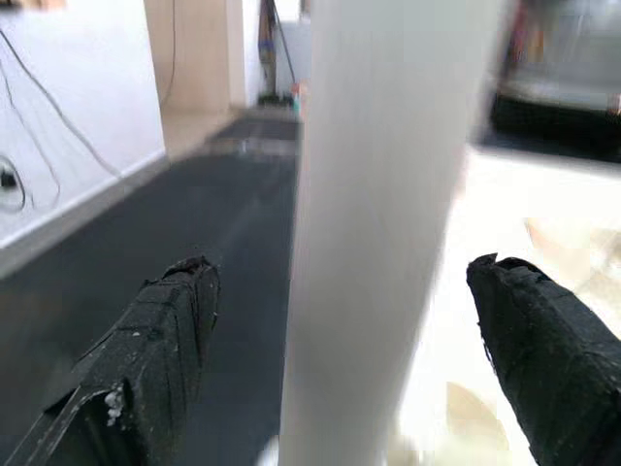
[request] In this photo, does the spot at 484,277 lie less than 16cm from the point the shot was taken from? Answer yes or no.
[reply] yes
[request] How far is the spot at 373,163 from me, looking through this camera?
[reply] about 7.1cm
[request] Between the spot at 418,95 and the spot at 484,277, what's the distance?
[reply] about 5.1cm
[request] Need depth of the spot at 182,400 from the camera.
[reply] about 7.6cm
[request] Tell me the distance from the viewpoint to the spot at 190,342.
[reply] about 8.1cm
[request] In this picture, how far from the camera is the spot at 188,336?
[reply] about 8.0cm
